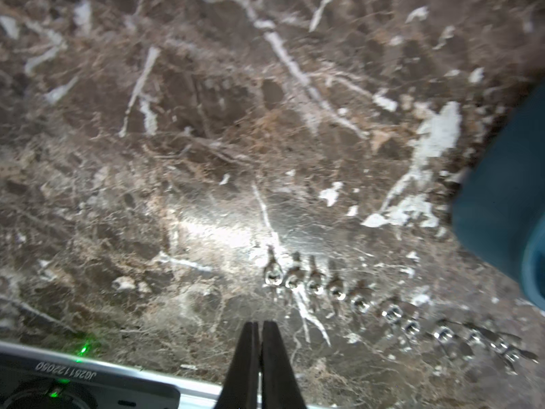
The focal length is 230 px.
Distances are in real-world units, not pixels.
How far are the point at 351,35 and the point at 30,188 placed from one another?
0.230m

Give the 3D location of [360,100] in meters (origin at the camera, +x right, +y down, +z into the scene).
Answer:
(0.060, -0.067, 0.161)

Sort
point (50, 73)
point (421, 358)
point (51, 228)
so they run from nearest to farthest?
point (50, 73) < point (51, 228) < point (421, 358)

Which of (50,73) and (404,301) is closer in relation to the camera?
(50,73)

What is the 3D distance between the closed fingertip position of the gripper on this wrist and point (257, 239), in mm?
89

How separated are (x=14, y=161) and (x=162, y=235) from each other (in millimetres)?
100

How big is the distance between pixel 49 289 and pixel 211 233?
0.427ft

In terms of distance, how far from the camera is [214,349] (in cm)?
20.7

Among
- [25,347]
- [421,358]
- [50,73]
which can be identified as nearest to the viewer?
[50,73]

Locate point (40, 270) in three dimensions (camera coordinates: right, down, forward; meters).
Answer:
(-0.172, 0.046, 0.160)

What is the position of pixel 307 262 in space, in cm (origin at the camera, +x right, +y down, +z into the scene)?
(2.9, 4.5, 19.4)

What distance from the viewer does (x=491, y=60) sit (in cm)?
16.8

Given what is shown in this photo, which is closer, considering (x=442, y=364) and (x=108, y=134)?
(x=108, y=134)

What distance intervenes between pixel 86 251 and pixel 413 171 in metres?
0.254

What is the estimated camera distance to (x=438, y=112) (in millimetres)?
173

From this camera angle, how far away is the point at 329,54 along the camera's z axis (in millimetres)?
149

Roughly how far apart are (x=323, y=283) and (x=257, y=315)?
0.064m

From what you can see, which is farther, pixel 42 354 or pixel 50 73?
pixel 42 354

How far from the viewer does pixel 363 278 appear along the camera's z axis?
20.9cm

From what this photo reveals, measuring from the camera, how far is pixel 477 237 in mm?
172

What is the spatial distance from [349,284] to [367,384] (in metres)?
0.129

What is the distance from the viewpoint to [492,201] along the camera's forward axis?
0.161 metres

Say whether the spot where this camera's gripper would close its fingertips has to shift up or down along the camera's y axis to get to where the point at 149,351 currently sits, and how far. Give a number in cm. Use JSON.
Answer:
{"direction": "down", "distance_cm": 7.1}

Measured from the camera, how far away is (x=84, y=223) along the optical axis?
155 millimetres

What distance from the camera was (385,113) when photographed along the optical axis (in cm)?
16.7

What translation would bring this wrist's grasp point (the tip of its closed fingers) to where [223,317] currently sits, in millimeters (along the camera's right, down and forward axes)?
(-38, 42, 102)

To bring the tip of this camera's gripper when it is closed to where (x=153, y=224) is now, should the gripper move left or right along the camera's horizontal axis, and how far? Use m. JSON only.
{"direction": "left", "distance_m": 0.082}
